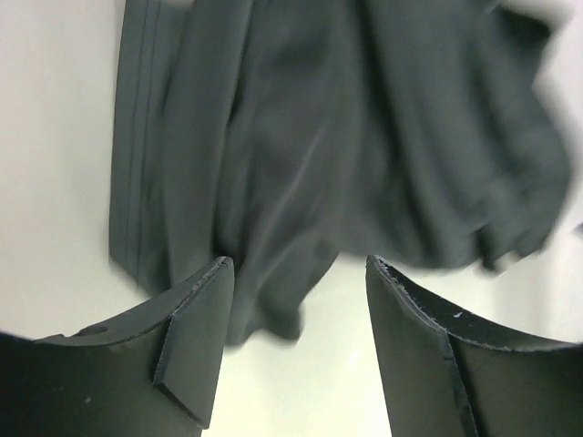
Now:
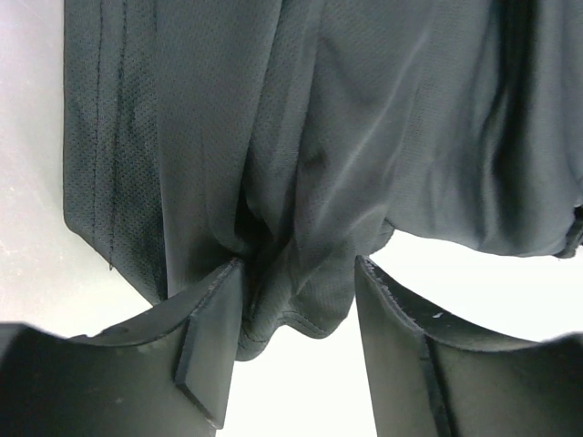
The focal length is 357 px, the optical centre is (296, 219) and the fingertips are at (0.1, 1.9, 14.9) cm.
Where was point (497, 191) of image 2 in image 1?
[412, 226]
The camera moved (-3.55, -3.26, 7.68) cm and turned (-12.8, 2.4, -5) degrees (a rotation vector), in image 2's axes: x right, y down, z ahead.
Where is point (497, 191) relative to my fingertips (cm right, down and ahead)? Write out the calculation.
Same point in image 1: (412, 226)
Lens distortion: small
Corrected for the turn = (412, 226) rotated by (12.8, -2.4, 5) degrees = (400, 155)
Disparity in x = 400 - 497 = -97 px
Pixels from centre = 400 - 296 = 104 px
Depth = (focal length * move right - pixels from centre * move ahead) / disparity = (357 * (-3.55) - 104 * 7.68) / (-97) = (-1267.35 - 798.72) / (-97) = -2066.07 / (-97) = 21.3 cm
Right of the camera ≈ 12.2 cm
Down from the camera ≈ -1.7 cm
Offset = (right, down, depth) - fingertips = (12.2, -1.7, 21.3) - (0.1, 1.9, 14.9) = (12.1, -3.6, 6.4) cm
Between the fingers? no
